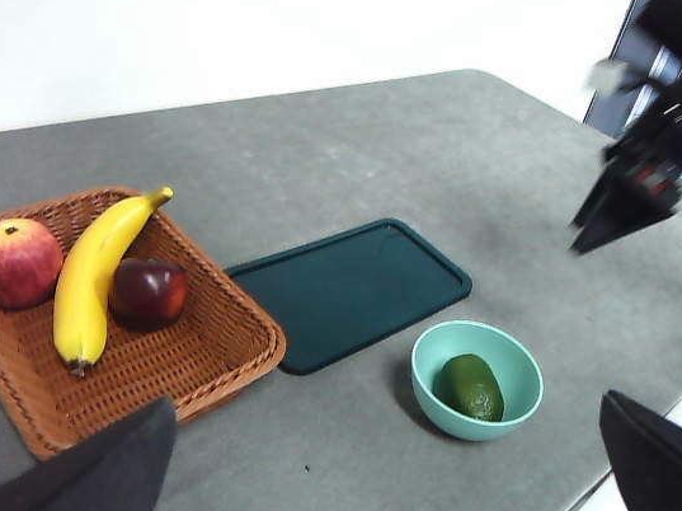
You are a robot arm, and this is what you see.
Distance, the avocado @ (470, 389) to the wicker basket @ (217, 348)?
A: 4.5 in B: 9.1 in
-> B
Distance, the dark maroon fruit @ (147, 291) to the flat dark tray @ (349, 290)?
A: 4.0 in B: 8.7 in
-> B
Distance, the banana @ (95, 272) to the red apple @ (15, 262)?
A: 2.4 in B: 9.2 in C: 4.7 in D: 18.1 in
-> A
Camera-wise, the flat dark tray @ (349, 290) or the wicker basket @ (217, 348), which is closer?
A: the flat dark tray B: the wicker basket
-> B
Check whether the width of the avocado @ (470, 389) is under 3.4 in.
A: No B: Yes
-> B
